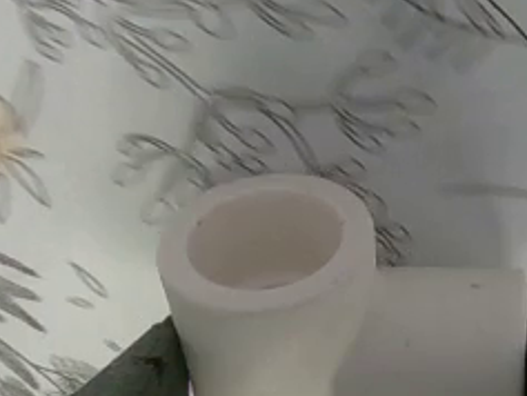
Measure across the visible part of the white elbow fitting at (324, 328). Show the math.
Physical span ≈ 5.2 cm
Edge pixels: (174, 319), (525, 341)
Apparent span = √((525 - 174)² + (341 - 319)²) = 352 px
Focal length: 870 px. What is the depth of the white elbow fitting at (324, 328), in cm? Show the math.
Depth = focal length · physical span / apparent span = 870 · 5.2 / 352 = 12.9 cm
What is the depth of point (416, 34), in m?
0.133
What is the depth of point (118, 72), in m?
0.135
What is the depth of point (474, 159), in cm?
14.7
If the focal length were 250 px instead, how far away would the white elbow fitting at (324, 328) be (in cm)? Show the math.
Depth = focal length · physical span / apparent span = 250 · 5.2 / 352 = 3.7 cm
